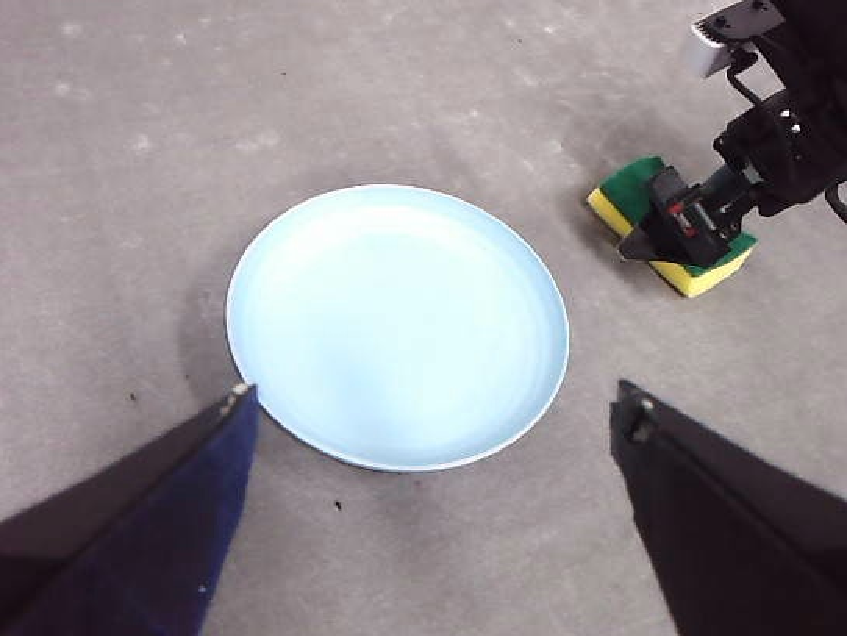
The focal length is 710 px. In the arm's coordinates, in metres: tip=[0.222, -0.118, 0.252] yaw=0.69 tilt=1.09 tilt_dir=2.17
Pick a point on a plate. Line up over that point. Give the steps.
Plate: pixel (397, 325)
Going straight down, the gripper lands: below the image
Gap right in the image ≈ 0.015 m
Gap up in the image ≈ 0.189 m
Image right, in the arm's axes = (cos(yaw), sin(yaw)) = (cos(0.69), sin(0.69)) = (0.771, 0.637)
Image up, in the arm's axes = (-sin(yaw), cos(yaw)) = (-0.637, 0.771)
Move = gap right * image right + gap up * image up = 0.015 * (0.771, 0.637) + 0.189 * (-0.637, 0.771) = (-0.109, 0.155) m
Target = tip + move = (0.222, -0.118) + (-0.109, 0.155) = (0.113, 0.037) m
Length of the move = sqrt((-0.109)^2 + 0.155^2) = 0.189 m
Lined up before moving (within 0.02 m)? 0.189 >= 0.02, so no
